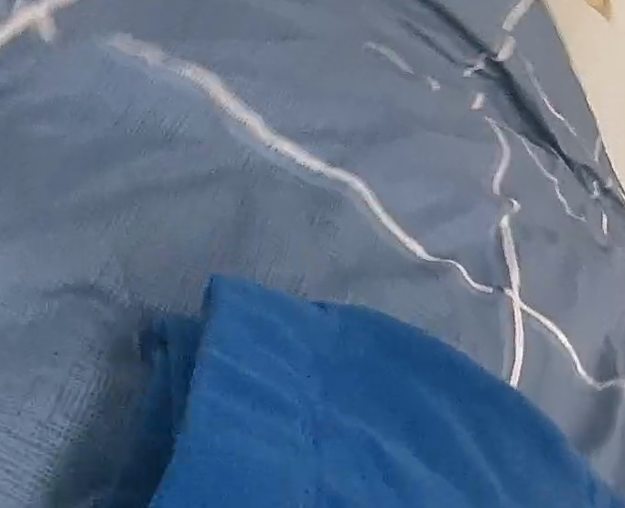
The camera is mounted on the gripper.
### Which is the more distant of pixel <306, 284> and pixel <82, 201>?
Pixel <306, 284>.

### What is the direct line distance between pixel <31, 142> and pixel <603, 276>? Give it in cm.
About 51.1 centimeters.

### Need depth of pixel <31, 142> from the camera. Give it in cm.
About 20.6 centimeters.

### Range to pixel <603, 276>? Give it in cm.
About 51.3 centimeters.

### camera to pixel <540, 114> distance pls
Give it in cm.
About 72.2 centimeters.

